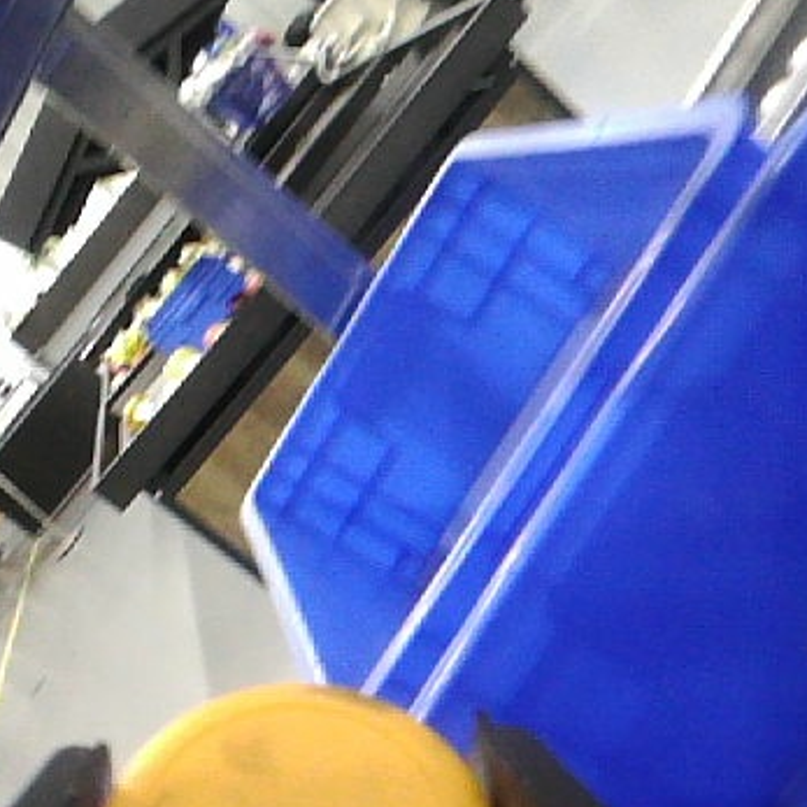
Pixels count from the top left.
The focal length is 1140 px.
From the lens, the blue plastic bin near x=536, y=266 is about 35.1 inches away.
